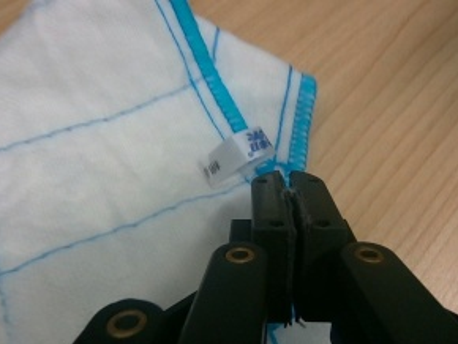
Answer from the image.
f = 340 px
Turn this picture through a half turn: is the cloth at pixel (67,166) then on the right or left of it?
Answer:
right
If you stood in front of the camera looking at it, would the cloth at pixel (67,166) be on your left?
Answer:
no
